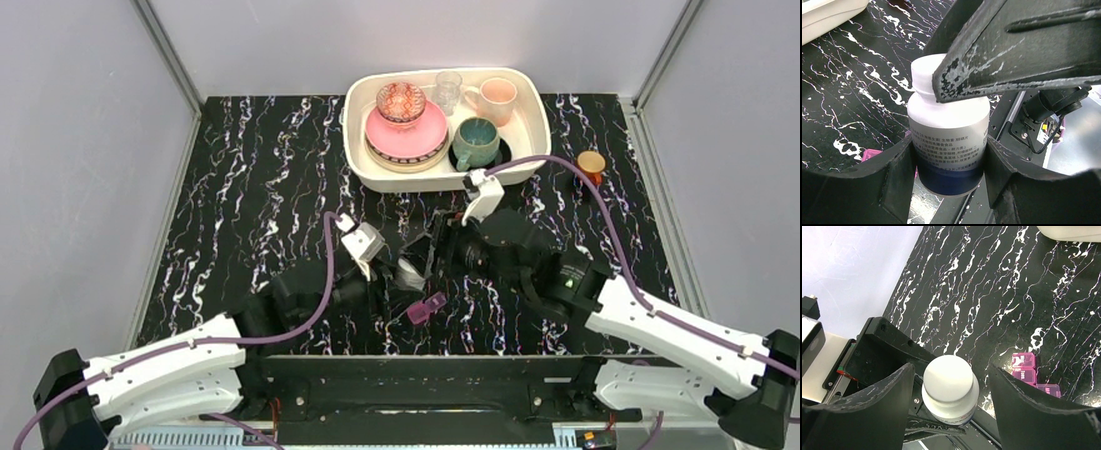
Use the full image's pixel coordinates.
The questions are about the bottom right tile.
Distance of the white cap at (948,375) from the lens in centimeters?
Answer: 13.9 centimetres.
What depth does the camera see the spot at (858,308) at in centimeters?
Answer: 65.5 centimetres.
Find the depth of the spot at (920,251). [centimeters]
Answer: 63.5 centimetres.
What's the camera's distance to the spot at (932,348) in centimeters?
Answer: 50.4 centimetres.
